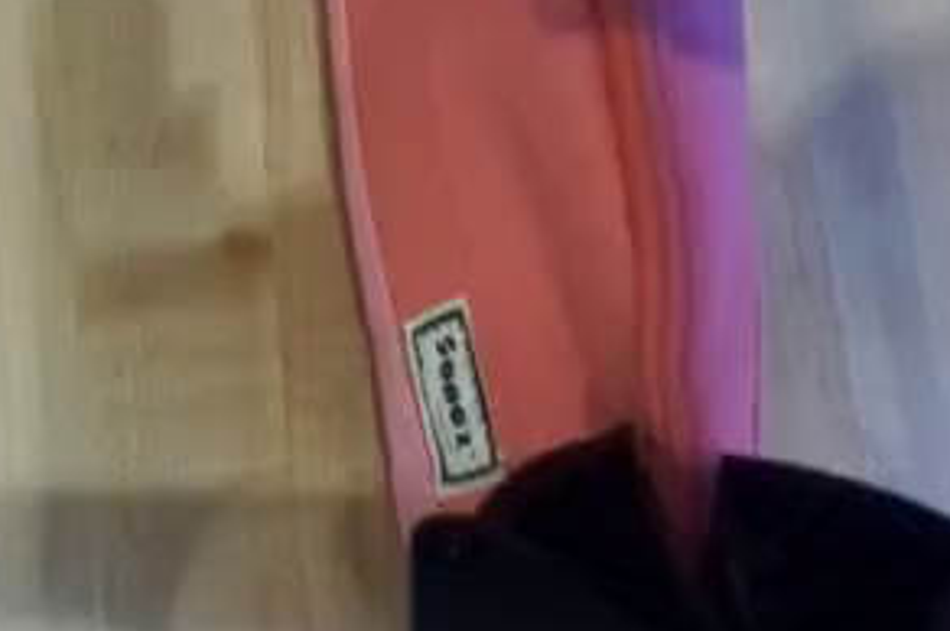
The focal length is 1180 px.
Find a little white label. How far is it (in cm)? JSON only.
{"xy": [437, 336], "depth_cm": 23.0}
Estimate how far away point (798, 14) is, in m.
0.307
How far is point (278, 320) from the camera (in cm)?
27.8
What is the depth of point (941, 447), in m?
0.287
